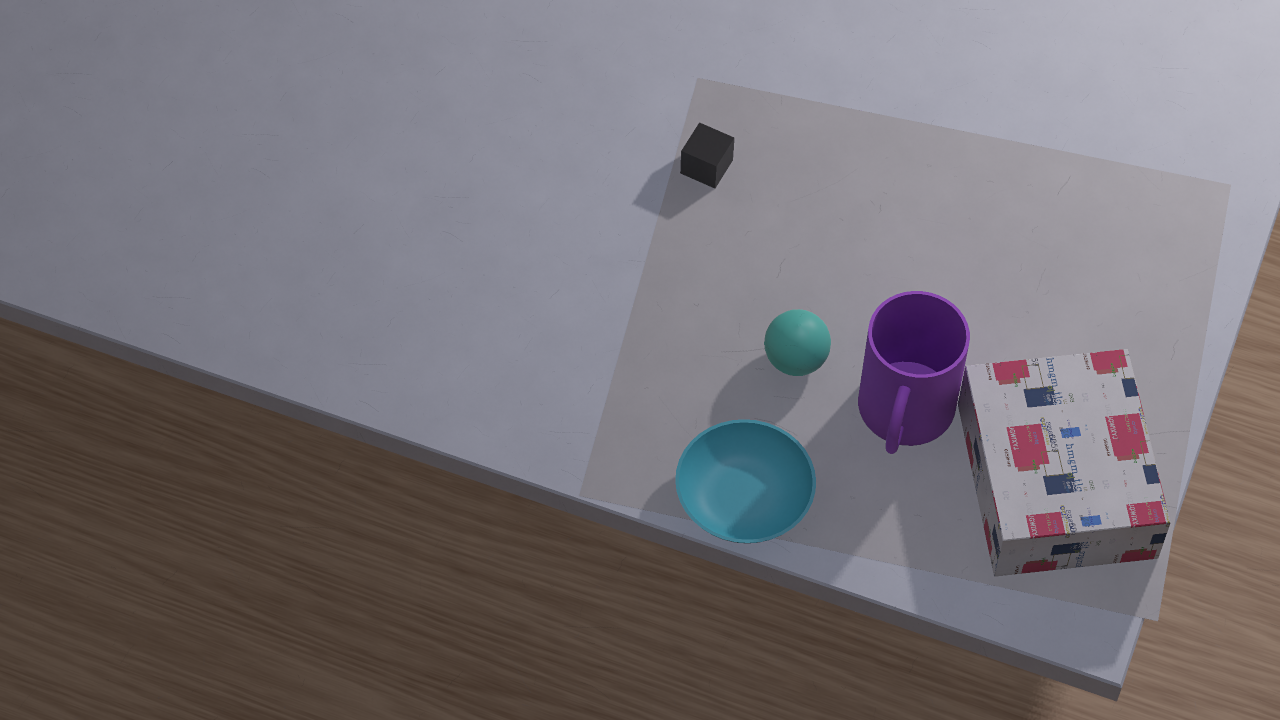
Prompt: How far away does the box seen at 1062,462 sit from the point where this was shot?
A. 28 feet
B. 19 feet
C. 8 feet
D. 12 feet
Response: C

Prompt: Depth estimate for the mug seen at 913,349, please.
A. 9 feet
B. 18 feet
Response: A

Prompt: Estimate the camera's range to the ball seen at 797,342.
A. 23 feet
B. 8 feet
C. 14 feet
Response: B

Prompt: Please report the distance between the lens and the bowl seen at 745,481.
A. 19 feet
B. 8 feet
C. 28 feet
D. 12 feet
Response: B

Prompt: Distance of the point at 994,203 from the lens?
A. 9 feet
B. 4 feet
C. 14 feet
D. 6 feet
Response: A

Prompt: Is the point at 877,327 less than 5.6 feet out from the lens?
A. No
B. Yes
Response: A

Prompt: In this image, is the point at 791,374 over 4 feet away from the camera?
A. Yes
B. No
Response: A

